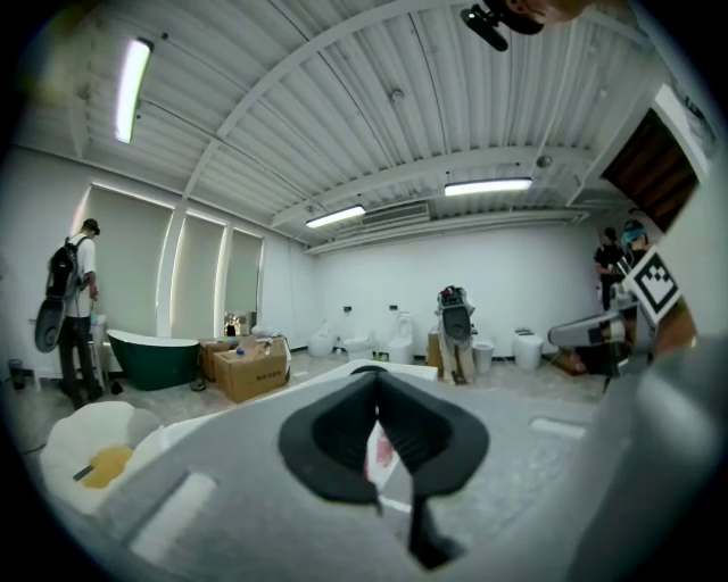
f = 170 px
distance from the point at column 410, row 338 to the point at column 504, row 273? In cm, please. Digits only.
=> 206.7
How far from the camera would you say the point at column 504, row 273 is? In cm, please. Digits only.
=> 259.9
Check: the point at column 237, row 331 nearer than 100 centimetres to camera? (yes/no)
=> No.
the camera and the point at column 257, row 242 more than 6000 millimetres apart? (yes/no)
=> No.
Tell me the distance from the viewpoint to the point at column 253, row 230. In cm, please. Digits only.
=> 291.4
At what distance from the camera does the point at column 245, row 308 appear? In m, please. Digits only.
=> 2.798
